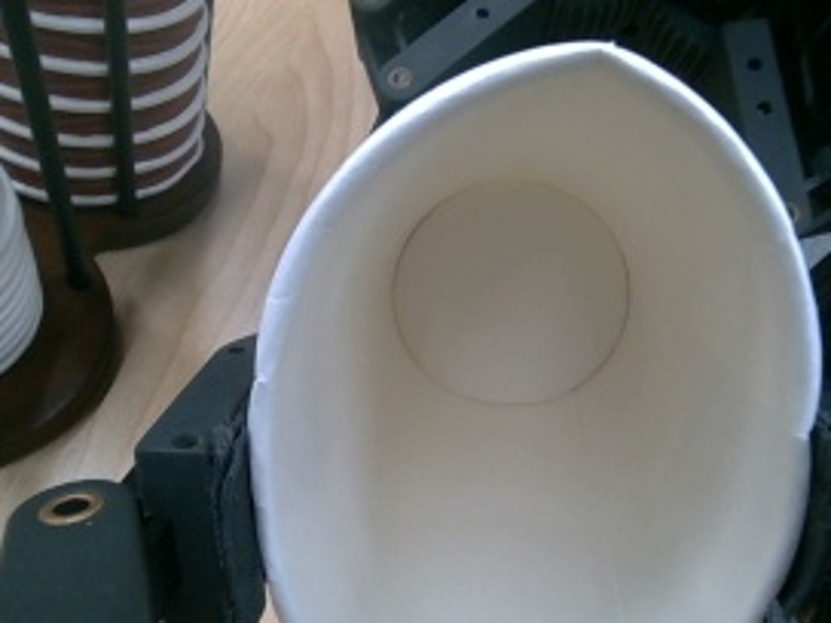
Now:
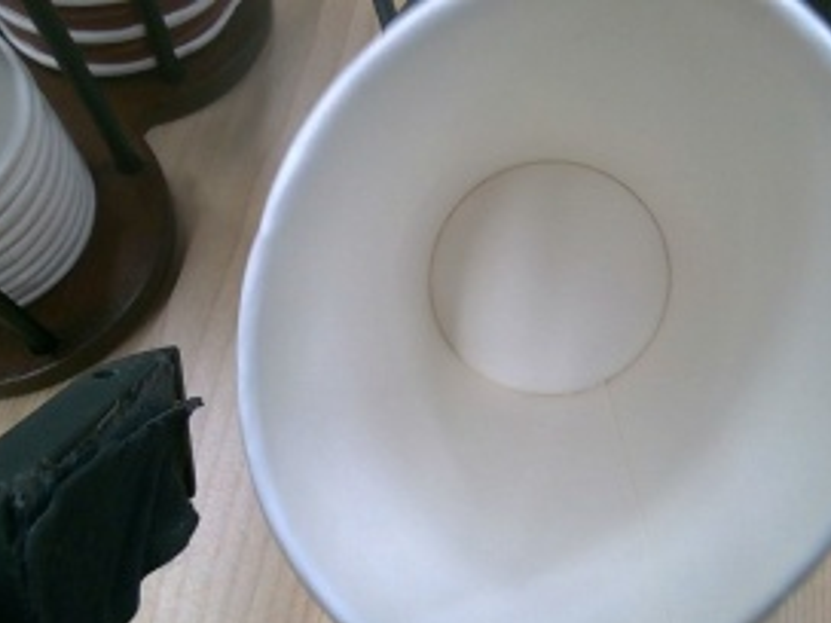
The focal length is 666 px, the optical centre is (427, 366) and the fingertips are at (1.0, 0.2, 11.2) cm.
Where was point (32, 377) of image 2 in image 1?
out of view
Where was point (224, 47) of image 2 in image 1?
[176, 196]
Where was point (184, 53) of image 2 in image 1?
[144, 195]
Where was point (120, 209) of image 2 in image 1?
[64, 319]
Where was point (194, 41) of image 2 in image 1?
[153, 186]
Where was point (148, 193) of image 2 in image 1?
[93, 307]
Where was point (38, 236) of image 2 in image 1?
out of view
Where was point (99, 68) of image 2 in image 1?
[71, 197]
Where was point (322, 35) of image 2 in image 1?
[261, 198]
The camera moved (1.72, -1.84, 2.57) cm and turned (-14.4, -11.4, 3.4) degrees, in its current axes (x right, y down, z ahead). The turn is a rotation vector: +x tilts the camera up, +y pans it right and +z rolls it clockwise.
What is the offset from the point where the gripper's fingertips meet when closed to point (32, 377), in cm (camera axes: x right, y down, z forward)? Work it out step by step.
Match in image 1: out of view, so can't triangulate
Estimated depth: about 19.1 cm
Right of the camera: about -11.5 cm
Down from the camera: about 0.3 cm
Offset = (right, down, depth) - fingertips = (-11.5, 0.3, 19.1) - (1.0, 0.2, 11.2) = (-12.5, 0.1, 7.9) cm
Between the fingers? no
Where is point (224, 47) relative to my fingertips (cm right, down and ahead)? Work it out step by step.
Match in image 1: (176, 196)
Lens distortion: small
With the camera's turn undone = (176, 196) rotated by (14.4, 11.4, -3.4) degrees = (287, 30)
Shift in x = 287 - 224 = 63 px
Pixels from centre = 287 - 427 = -140 px
Depth = (focal length * move right - pixels from centre * move ahead) / shift = (666 * 1.72 - (-140) * 2.57) / 63 = (1145.52 - (-359.8)) / 63 = 1505.32 / 63 = 23.9 cm
Right of the camera = (x - centre x) * depth / focal length = (224 - 427) * 23.9 / 666 = -7.3 cm
Down from the camera = (y - centre y) * depth / focal length = (47 - 366) * 23.9 / 666 = -11.4 cm
Offset = (right, down, depth) - fingertips = (-7.3, -11.4, 23.9) - (1.0, 0.2, 11.2) = (-8.3, -11.6, 12.7) cm
Between the fingers? no
